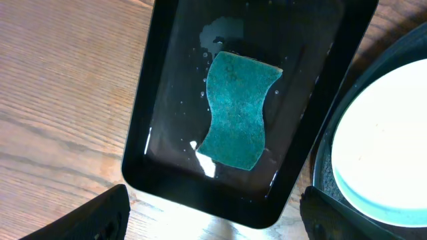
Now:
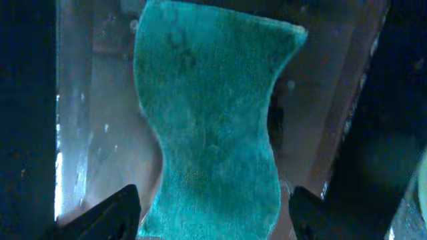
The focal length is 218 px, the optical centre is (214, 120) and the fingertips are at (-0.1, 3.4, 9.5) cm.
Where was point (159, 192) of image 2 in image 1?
[208, 135]
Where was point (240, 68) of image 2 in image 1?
[253, 83]
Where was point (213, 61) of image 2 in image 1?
[243, 79]
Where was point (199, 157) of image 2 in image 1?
[231, 119]
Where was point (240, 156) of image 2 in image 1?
[249, 121]
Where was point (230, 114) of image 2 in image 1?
[247, 102]
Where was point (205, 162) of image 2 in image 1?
[233, 121]
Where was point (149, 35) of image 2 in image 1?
[218, 65]
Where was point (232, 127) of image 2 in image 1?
[247, 108]
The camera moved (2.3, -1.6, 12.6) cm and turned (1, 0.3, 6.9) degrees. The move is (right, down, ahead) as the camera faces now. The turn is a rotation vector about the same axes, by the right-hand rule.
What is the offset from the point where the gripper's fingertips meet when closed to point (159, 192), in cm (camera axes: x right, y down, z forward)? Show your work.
Match in image 1: (208, 135)
Lens distortion: small
Without the rotation = (208, 135) rotated by (-1, -0.3, -6.9) degrees = (209, 140)
Disparity in y = 140 - 192 = -52 px
Pixels from centre = 140 - 120 = 20 px
Depth = (focal length * move down - pixels from centre * move ahead) / disparity = (218 * (-1.6) - 20 * 12.6) / (-52) = (-348.8 - 252) / (-52) = -600.8 / (-52) = 11.6 cm
Right of the camera = (x - centre x) * depth / focal length = (159 - 214) * 11.6 / 218 = -2.9 cm
Down from the camera = (y - centre y) * depth / focal length = (192 - 120) * 11.6 / 218 = 3.8 cm
Offset = (right, down, depth) - fingertips = (-2.9, 3.8, 11.6) - (-0.1, 3.4, 9.5) = (-2.8, 0.4, 2.1) cm
Between the fingers? no
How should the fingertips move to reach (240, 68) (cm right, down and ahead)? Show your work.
Match in image 1: (253, 83)
Lens distortion: small
Without the rotation = (253, 83) rotated by (-1, -0.3, -6.9) degrees = (247, 83)
Disparity in y = 83 - 68 = 15 px
Pixels from centre = 83 - 120 = -37 px
Depth = (focal length * move down - pixels from centre * move ahead) / disparity = (218 * (-1.6) - (-37) * 12.6) / 15 = (-348.8 - (-466.2)) / 15 = 117.4 / 15 = 7.8 cm
Right of the camera = (x - centre x) * depth / focal length = (240 - 214) * 7.8 / 218 = 0.9 cm
Down from the camera = (y - centre y) * depth / focal length = (68 - 120) * 7.8 / 218 = -1.9 cm
Offset = (right, down, depth) - fingertips = (0.9, -1.9, 7.8) - (-0.1, 3.4, 9.5) = (1.0, -5.3, -1.7) cm
Between the fingers? no
